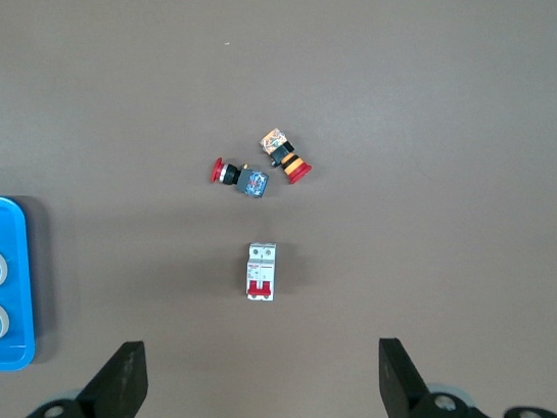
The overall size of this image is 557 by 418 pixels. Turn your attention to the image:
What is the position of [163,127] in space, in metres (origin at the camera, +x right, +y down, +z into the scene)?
(-0.168, -0.119, 0.577)

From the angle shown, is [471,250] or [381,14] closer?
[381,14]

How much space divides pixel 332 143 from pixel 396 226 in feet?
0.509

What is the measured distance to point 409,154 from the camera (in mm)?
571

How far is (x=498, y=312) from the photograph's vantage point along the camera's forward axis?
59.8cm

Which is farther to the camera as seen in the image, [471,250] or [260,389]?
[260,389]

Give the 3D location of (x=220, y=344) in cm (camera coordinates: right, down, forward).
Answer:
(-9.0, 21.1, 61.9)

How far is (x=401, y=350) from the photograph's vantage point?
137mm

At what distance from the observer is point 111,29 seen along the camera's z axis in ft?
1.841

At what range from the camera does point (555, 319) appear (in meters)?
0.596

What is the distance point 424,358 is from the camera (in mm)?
612

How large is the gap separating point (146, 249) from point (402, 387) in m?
0.539

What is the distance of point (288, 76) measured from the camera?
1.842 feet

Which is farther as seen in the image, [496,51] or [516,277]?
[516,277]

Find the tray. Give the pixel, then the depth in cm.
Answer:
(15, 294), 61.3 cm

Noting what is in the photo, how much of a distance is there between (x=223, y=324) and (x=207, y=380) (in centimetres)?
9.7

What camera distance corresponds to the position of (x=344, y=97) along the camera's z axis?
0.563 meters

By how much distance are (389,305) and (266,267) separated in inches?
8.26
